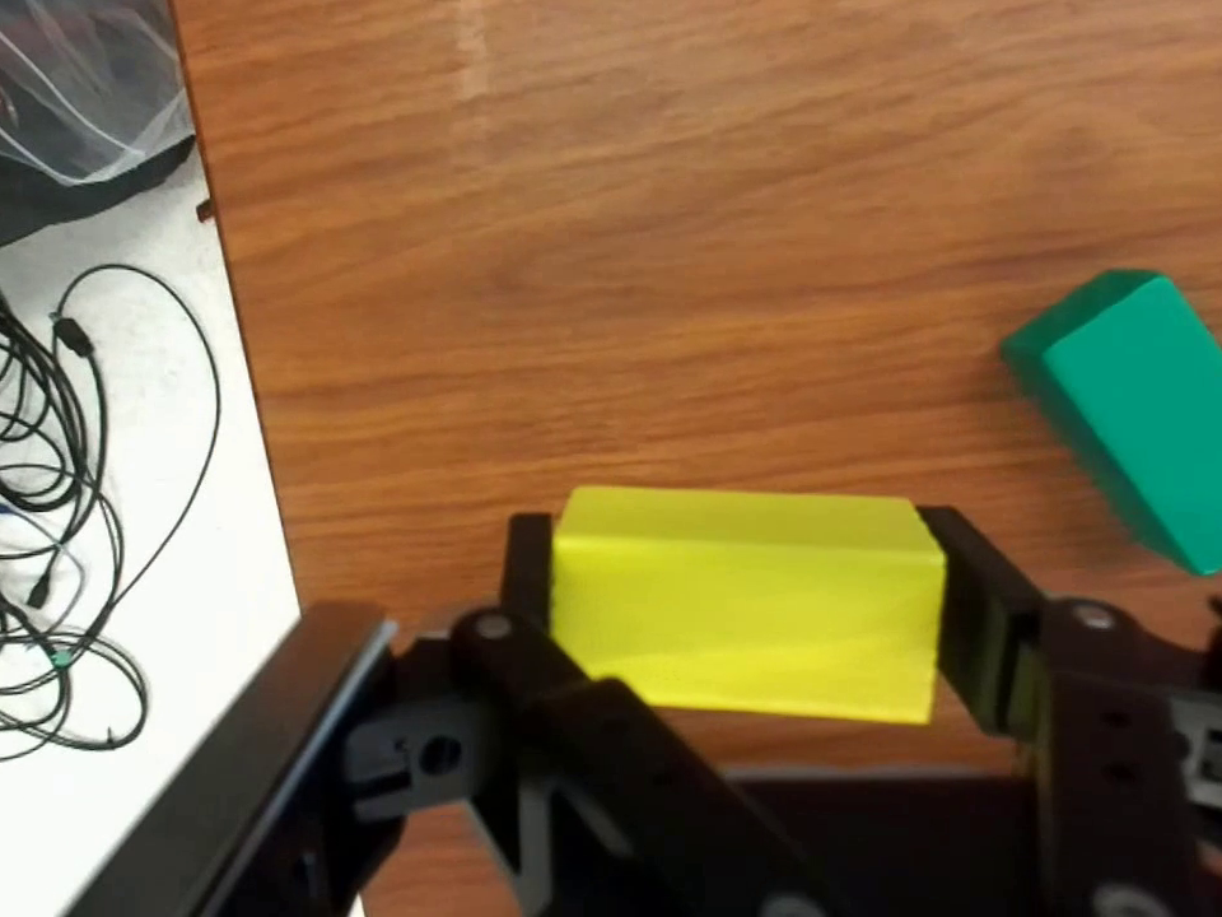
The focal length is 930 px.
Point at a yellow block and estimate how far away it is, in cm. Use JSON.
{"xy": [750, 600], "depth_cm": 15.0}
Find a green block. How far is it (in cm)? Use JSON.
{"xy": [1118, 361], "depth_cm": 18.7}
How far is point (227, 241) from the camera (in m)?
0.26
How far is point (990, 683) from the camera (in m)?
0.14
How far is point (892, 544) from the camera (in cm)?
14.9
